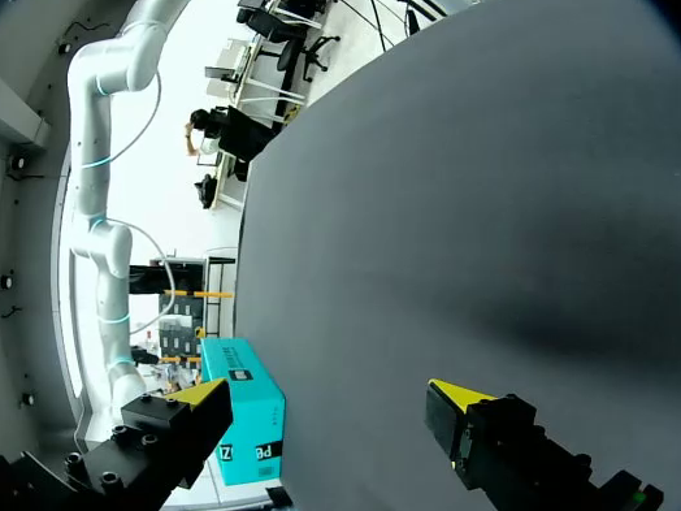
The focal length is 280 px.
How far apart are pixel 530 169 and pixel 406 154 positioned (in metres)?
0.167

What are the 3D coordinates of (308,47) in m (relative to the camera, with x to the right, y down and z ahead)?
(-0.340, -2.509, 2.577)

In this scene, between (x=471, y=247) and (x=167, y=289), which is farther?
(x=167, y=289)

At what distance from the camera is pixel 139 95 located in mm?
2335

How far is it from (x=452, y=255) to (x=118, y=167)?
359.0 cm

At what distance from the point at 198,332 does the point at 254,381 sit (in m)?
2.543

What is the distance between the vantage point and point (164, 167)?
2633 millimetres

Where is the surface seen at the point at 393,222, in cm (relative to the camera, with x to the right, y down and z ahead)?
(6.5, -4.0, 33.2)

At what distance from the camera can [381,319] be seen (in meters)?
0.329

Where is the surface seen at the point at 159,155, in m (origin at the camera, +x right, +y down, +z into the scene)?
(-2.114, -1.249, 2.587)

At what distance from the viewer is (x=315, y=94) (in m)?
2.536

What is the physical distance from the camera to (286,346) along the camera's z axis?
0.565 meters

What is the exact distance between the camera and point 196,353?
8.614 feet

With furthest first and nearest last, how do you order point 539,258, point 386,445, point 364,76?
point 364,76
point 386,445
point 539,258

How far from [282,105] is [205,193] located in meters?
1.628

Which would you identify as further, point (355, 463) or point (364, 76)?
point (364, 76)

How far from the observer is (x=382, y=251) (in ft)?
1.124

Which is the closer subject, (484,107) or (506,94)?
(506,94)

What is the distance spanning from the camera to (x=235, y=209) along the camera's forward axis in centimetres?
310.6

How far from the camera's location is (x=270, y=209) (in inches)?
29.69

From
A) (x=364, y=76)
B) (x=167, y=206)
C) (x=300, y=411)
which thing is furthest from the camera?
(x=167, y=206)

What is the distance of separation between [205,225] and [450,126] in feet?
10.382

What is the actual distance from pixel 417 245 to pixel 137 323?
349.7 centimetres
